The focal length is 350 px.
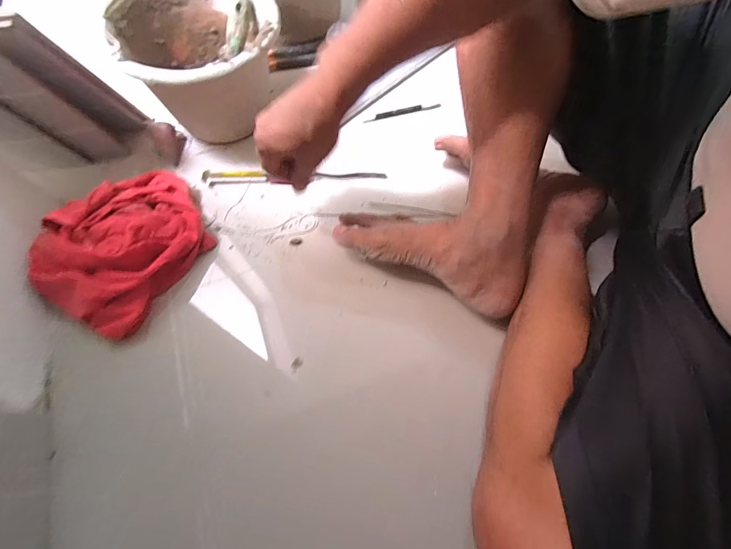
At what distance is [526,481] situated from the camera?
0.927 feet

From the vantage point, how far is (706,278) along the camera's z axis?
0.278m

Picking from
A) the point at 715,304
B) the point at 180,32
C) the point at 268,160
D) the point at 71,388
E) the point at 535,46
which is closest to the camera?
the point at 715,304

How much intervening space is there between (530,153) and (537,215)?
0.116m

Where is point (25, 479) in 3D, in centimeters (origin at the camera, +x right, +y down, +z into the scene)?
(-36.2, 21.8, 37.2)

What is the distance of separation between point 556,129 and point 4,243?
77.1 centimetres

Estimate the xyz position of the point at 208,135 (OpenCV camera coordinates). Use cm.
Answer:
(-26.4, -23.4, 58.9)

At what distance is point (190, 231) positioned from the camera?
19.41 inches

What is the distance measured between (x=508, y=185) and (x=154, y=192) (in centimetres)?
47.5

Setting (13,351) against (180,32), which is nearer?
(13,351)

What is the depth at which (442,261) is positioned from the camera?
0.424 m

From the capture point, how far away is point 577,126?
0.457 meters

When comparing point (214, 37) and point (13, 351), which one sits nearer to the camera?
point (13, 351)

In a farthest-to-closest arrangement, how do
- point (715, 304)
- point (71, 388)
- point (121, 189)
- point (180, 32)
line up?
point (180, 32) → point (121, 189) → point (71, 388) → point (715, 304)

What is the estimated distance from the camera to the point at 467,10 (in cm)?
29.2

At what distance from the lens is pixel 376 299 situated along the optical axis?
0.482 meters

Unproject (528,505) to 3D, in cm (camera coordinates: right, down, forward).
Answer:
(12.8, 18.1, 27.5)

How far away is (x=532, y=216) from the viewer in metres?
0.462

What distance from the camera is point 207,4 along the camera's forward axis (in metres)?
0.573

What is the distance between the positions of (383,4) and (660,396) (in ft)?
1.277

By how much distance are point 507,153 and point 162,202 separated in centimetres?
45.8

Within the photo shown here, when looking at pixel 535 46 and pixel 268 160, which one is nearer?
pixel 535 46

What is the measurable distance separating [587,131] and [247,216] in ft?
1.617
